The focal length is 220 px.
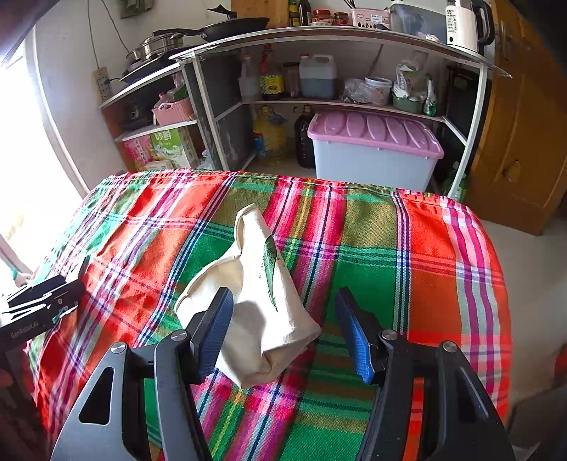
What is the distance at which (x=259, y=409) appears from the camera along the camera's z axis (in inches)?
3.56

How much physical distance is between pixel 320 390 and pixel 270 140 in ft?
3.726

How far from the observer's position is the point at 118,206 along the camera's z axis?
23.0 centimetres

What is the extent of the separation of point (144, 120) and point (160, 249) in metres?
1.123

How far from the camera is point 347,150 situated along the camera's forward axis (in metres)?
0.713

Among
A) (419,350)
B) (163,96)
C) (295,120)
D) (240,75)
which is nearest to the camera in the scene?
(419,350)

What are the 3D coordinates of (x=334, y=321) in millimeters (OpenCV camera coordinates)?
(31, 48, 119)

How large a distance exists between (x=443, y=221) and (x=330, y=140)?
645mm

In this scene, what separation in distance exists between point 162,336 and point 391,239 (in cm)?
17.5

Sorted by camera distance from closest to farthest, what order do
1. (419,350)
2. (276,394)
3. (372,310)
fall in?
(419,350)
(276,394)
(372,310)

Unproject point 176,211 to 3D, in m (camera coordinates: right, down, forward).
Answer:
(-0.102, -0.026, 0.192)

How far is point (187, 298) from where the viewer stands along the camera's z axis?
0.411 ft

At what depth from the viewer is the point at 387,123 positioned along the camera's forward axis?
749mm

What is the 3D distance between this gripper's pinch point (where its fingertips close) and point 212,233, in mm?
81

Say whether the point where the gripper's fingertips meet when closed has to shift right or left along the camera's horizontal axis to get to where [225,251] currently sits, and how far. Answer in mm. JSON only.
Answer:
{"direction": "left", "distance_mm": 44}

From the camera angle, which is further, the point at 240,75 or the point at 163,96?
the point at 240,75

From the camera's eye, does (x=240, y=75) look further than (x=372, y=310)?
Yes

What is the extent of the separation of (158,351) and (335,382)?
0.089 metres

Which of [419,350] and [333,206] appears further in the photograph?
[333,206]

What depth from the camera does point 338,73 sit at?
783mm

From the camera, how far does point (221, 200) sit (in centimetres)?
19.1

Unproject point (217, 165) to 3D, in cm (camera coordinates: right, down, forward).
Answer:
(-29.5, -33.5, 93.3)

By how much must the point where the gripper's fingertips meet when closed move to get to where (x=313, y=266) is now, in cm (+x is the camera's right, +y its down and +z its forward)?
(2.0, -1.8, 1.6)

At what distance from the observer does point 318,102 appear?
2.675ft

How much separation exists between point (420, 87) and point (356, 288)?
0.971m

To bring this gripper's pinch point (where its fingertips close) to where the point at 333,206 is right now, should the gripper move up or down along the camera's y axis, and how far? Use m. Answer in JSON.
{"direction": "up", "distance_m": 0.062}

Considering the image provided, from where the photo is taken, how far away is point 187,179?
22.6 cm
